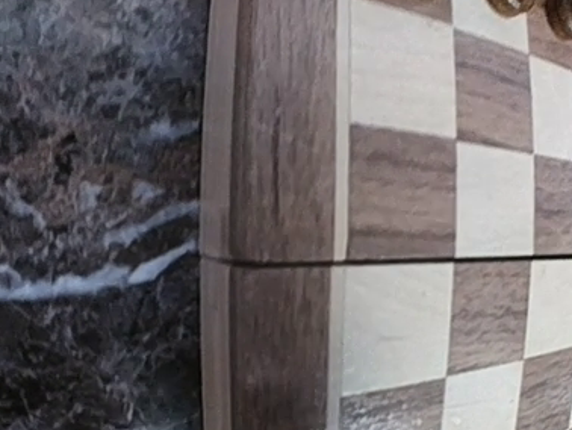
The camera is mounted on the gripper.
Find the distance between pixel (439,215) and the camera. No need to be exact. Answer in a sentence.
I'd estimate 118 mm.
Camera-to-pixel (139,62) range? No need to be exact. Tell me briefly.
Roughly 115 mm from the viewpoint.
what is distance of pixel (515,165) to the camera
No need to be exact. Answer in a sentence.
That's 129 mm.
Quick sanity check: pixel (74,267) more than 230 mm out from the camera?
no
Estimate how far from the lens pixel (258,56) is. No need to be exact. Tell me briefly.
99 mm.
Pixel (139,62) and pixel (258,56): distance? No need to be exact. Answer in a sentence.
I get 33 mm.
